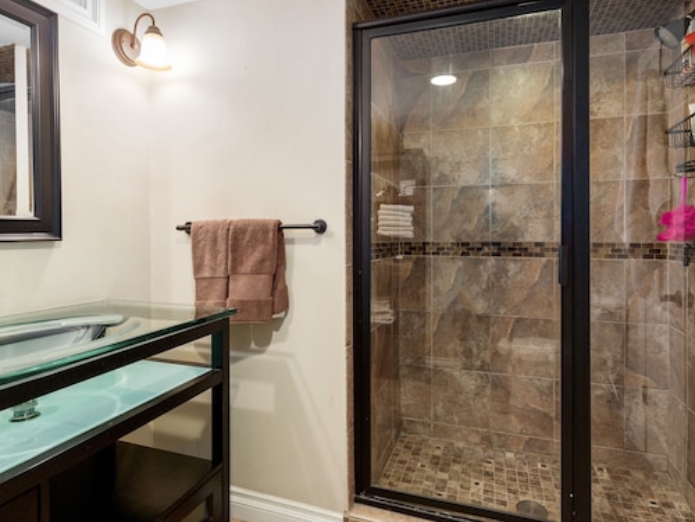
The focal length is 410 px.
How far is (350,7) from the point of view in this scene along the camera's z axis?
1.52 metres

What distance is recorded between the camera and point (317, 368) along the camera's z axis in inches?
61.2

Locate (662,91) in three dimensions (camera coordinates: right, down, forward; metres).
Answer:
(1.27, -0.68, 1.61)

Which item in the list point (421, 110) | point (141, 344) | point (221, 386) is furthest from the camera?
point (421, 110)

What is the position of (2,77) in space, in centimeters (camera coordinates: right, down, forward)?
(-103, -55, 123)

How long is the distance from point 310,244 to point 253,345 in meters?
0.48

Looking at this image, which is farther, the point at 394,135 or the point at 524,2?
the point at 394,135

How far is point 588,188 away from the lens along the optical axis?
1340mm

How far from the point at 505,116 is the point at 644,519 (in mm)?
1678

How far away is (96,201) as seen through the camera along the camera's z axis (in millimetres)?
1521

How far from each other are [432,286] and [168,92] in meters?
1.46

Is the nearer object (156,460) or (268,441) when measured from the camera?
(156,460)

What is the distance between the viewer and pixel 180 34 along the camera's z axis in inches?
66.7

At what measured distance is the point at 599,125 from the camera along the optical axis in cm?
157

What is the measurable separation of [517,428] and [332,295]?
44.8 inches

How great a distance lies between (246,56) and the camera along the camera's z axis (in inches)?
62.7

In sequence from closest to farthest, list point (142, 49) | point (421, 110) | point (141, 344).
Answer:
1. point (141, 344)
2. point (142, 49)
3. point (421, 110)

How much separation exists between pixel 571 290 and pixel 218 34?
5.40 feet

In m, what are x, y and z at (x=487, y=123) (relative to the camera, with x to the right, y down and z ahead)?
(0.64, -0.63, 1.83)

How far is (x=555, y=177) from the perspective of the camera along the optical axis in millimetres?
1517

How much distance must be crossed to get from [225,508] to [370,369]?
0.68 metres

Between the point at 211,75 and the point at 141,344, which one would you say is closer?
the point at 141,344

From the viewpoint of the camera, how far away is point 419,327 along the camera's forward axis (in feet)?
6.53
